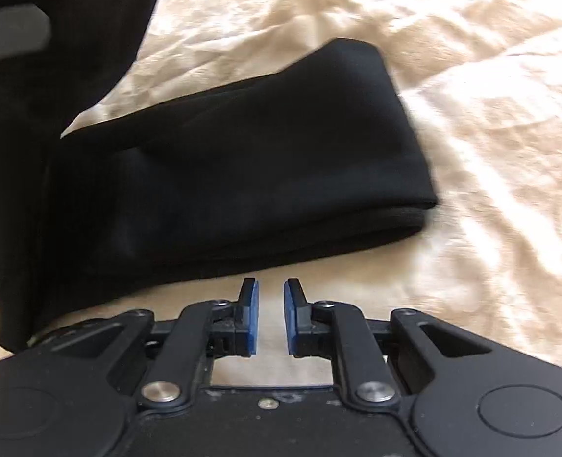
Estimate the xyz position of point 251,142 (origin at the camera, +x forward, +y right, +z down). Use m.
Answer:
(0.227, -0.019, -0.054)

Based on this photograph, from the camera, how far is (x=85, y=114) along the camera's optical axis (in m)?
0.309

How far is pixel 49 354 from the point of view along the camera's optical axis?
2.42 inches

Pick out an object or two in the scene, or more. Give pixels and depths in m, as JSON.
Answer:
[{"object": "cream bed cover", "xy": [505, 120], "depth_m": 0.177}, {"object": "pants", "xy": [210, 169], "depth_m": 0.230}]

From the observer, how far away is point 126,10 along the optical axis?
123 millimetres

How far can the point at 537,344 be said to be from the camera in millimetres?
142

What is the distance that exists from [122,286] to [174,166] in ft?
0.296

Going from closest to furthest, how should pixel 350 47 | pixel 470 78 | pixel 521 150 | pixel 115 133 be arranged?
pixel 521 150 → pixel 470 78 → pixel 350 47 → pixel 115 133

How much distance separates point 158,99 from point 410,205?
8.70 inches

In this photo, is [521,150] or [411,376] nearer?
[411,376]

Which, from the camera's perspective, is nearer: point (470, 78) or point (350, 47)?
point (470, 78)

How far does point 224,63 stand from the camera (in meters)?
0.266

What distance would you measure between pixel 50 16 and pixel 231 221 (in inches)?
5.77

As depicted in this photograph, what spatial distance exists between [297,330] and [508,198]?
0.467 ft

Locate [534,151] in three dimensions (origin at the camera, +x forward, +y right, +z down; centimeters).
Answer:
(16.7, 14.4, -4.0)

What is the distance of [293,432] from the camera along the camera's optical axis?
0.168 ft

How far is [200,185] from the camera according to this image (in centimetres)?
22.9

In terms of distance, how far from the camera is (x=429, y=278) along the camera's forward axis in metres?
0.172
